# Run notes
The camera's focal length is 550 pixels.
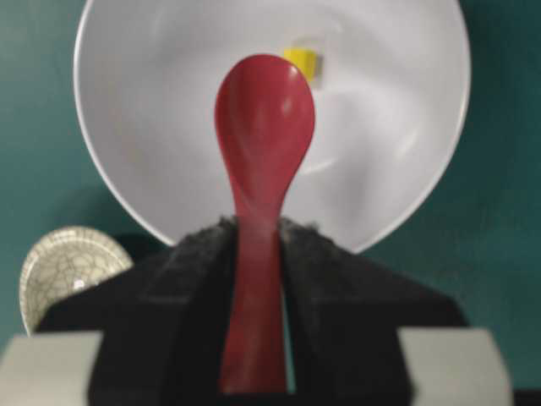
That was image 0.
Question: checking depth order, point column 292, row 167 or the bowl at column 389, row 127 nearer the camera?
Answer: It's point column 292, row 167.

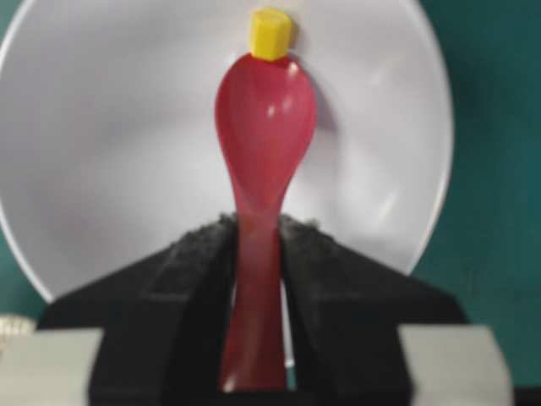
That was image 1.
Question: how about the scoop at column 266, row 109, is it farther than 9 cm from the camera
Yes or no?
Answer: Yes.

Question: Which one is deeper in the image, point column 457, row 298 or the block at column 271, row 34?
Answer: I think point column 457, row 298.

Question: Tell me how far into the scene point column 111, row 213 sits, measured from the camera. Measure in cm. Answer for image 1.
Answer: Close to 21.7 cm.

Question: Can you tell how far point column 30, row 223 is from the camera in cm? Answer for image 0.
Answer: 29.5 cm, roughly.

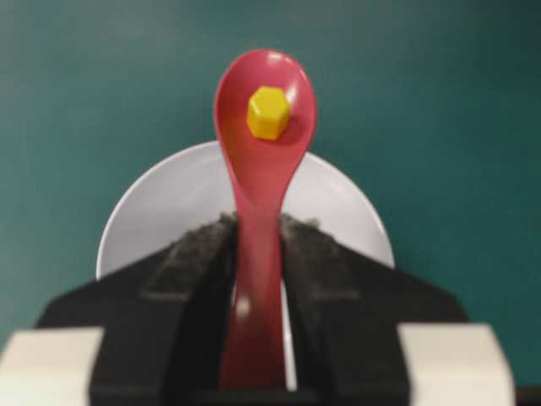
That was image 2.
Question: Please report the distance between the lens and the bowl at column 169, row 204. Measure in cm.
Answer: It's 31.7 cm away.

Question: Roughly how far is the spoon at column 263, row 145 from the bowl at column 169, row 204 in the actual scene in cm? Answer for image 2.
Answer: I'd say 16.3 cm.

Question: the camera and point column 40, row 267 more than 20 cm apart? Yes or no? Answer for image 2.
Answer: Yes.

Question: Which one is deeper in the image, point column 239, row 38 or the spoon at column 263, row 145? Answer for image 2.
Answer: Point column 239, row 38 is further away.

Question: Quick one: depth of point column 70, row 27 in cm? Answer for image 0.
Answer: Around 28.0 cm.

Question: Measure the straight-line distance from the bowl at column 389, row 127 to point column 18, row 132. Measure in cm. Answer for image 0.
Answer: My estimate is 19.1 cm.

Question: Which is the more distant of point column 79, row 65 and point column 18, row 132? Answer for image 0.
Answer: Point column 18, row 132 sits farther back.

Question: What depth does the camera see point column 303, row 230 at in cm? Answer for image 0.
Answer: Its depth is about 13.6 cm.

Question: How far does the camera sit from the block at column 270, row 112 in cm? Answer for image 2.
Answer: Around 16.1 cm.

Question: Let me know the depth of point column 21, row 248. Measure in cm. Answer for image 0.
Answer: That's 29.8 cm.

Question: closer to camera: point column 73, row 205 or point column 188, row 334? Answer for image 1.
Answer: Point column 188, row 334 is in front.

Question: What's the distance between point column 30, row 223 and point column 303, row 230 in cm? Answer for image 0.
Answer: Close to 21.0 cm.

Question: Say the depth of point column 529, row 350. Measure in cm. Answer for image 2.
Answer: I'd estimate 34.7 cm.

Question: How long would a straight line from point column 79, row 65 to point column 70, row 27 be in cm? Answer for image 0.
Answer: They're about 8.0 cm apart.

